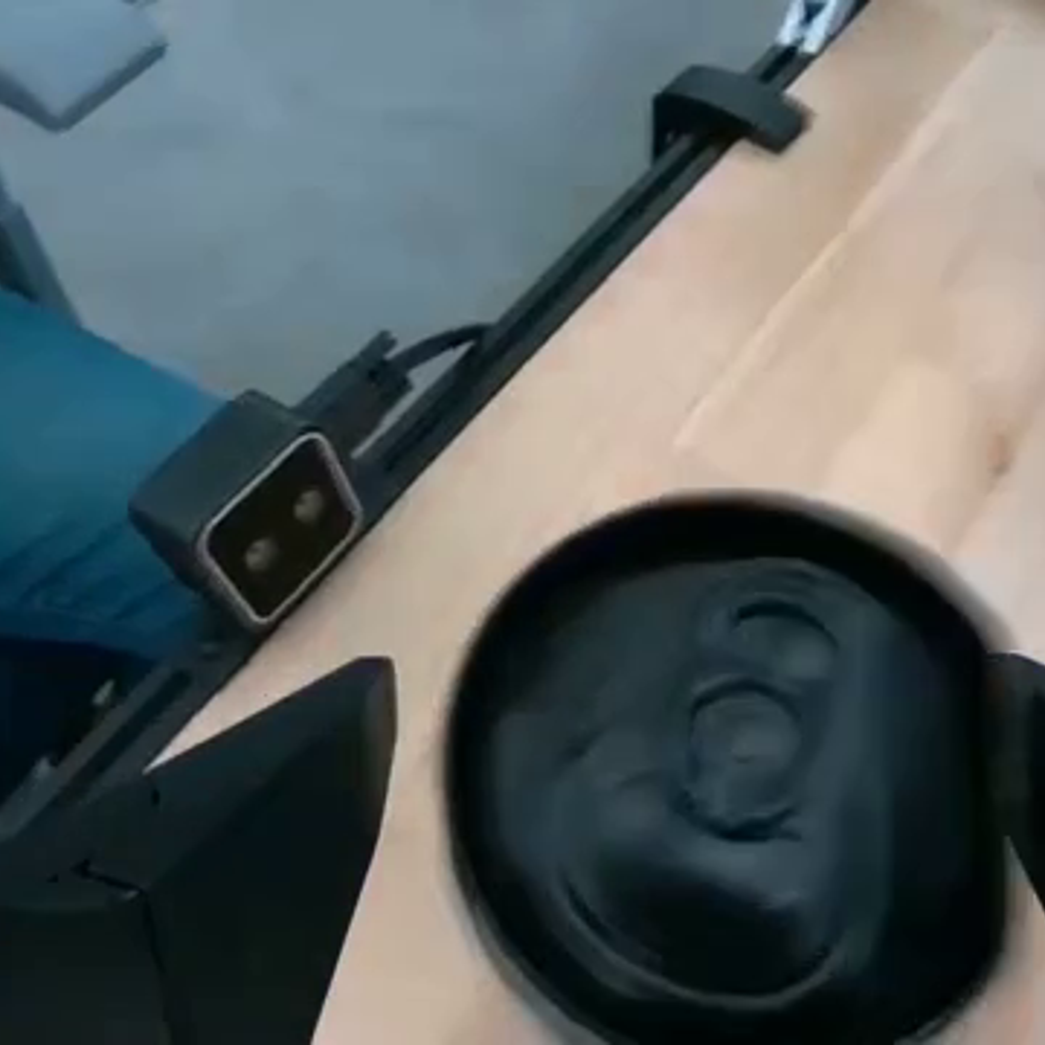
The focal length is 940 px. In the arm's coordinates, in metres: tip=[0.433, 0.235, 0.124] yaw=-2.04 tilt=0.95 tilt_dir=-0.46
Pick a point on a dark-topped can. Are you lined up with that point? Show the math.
Dark-topped can: pixel (732, 761)
Going straight down, the gripper lands at: (700, 684)
Error right in the image ≈ 0.002 m
Error up in the image ≈ -0.011 m
Image right, in the arm's axes = (cos(yaw), sin(yaw)) = (cos(-2.04), sin(-2.04)) = (-0.452, -0.892)
Image up, in the arm's axes = (-sin(yaw), cos(yaw)) = (0.892, -0.452)
Move = error right · image right + error up · image up = 0.002 · (-0.452, -0.892) + (-0.011) · (0.892, -0.452) = (-0.011, 0.003) m
New position = tip + move = (0.433, 0.235) + (-0.011, 0.003) = (0.422, 0.238) m
Distance to move = √((-0.011)² + 0.003²) = 0.011 m
Lined up (within 0.02 m)? 0.011 < 0.02, so yes
